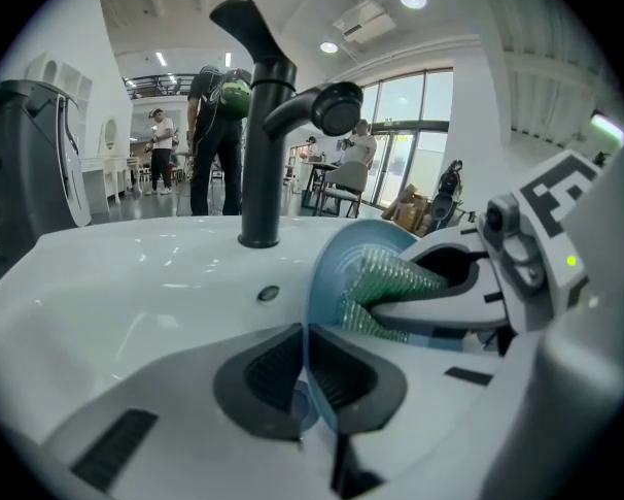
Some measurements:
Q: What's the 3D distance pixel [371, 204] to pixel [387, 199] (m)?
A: ~0.62 m
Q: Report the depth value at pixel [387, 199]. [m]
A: ~4.38 m
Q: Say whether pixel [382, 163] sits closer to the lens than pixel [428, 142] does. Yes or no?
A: no
